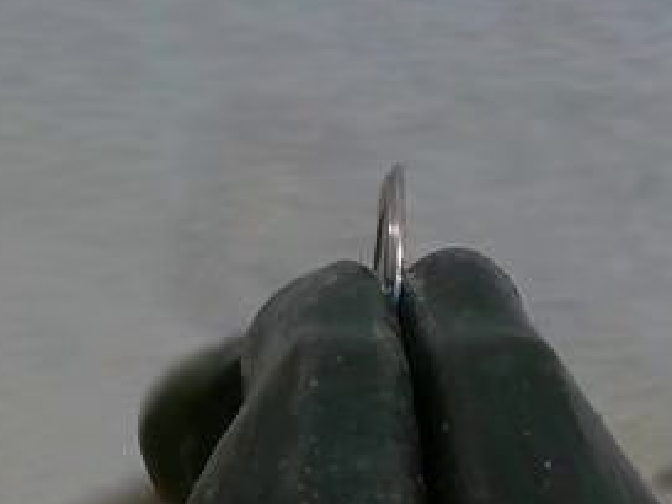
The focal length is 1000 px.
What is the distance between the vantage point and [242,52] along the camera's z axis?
0.22 metres

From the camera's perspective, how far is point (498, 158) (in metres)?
0.21

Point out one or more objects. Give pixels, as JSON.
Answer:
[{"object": "thin metal key ring", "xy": [390, 224]}]

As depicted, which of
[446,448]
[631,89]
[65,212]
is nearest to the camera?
[446,448]

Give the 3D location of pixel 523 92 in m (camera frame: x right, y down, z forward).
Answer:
(0.038, -0.032, 0.201)

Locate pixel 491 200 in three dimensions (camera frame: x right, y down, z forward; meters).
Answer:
(0.032, -0.011, 0.208)

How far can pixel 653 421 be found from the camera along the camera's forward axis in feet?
0.68

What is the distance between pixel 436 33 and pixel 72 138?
9.7cm

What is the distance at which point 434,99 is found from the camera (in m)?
0.21

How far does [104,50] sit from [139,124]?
0.065 ft

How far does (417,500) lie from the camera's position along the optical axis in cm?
6.6

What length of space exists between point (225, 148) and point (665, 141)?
9.7 cm

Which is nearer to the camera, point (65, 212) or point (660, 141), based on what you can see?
point (660, 141)

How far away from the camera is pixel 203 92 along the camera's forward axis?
0.750ft

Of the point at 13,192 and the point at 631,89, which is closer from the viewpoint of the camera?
the point at 631,89

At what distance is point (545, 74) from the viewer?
0.20 metres

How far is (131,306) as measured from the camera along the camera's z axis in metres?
0.25
